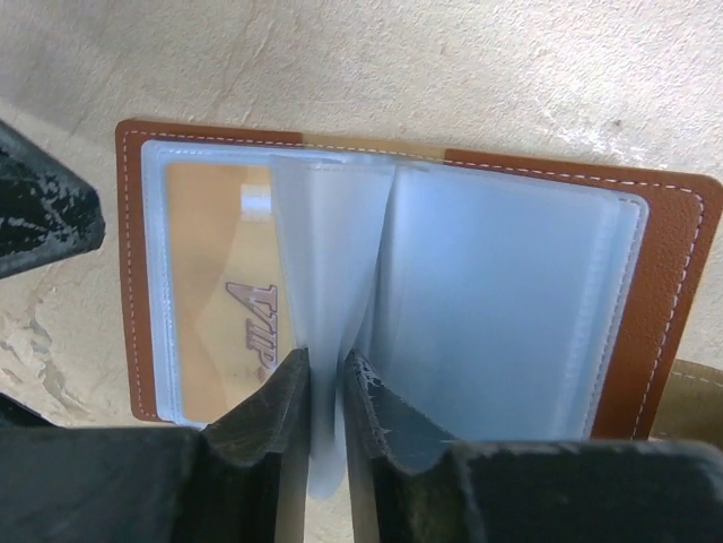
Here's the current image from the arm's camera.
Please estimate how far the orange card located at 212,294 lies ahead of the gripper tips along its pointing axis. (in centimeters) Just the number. 2.0
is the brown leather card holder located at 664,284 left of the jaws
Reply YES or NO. NO.
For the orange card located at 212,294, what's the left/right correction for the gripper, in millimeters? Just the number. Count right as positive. -37
